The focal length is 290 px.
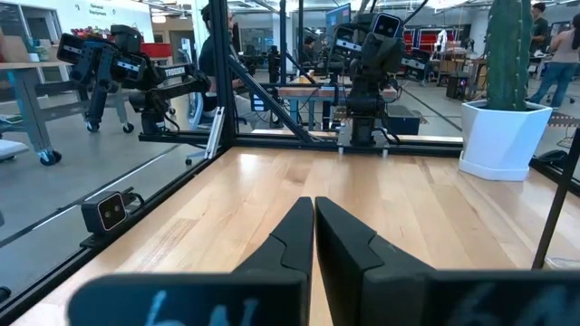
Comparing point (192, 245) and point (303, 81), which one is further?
point (303, 81)

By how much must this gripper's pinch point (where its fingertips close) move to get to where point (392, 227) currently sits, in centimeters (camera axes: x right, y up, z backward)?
(14.2, -7.8, -32.0)

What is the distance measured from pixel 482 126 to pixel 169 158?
10.376 ft

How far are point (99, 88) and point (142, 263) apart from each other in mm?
473

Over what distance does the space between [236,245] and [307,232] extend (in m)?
0.340

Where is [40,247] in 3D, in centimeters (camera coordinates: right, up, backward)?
(-153.0, -52.9, -179.2)

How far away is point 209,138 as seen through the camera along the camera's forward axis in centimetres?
75.0

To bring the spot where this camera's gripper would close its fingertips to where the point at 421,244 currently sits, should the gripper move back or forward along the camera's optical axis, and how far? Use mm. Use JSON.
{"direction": "forward", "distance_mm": 282}

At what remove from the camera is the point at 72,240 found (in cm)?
185.6

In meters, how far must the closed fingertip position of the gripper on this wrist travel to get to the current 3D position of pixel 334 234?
0.031

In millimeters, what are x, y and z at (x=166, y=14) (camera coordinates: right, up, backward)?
(-1776, 2139, -4239)

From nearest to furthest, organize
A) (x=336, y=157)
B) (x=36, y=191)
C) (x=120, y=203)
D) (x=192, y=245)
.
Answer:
(x=192, y=245) < (x=120, y=203) < (x=336, y=157) < (x=36, y=191)

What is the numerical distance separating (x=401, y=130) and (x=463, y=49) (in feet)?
10.722

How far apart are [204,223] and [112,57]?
47.7cm

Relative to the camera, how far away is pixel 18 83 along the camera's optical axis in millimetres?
2769

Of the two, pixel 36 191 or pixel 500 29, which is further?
pixel 36 191

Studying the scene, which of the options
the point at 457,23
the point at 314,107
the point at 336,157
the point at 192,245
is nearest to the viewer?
the point at 192,245

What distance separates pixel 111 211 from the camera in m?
0.413

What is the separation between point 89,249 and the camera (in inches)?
15.04

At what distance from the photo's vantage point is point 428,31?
4644mm

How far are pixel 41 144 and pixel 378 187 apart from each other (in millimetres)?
3636

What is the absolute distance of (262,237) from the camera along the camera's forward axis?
1.351 feet

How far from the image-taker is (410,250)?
382mm

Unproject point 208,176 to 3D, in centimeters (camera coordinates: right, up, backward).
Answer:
(-16.8, -3.0, -62.0)

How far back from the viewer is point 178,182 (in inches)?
22.99

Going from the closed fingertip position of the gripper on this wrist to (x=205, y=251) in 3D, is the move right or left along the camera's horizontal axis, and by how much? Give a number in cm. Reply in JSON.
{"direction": "left", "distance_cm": 12.0}

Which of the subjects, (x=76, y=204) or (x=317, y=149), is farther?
(x=76, y=204)
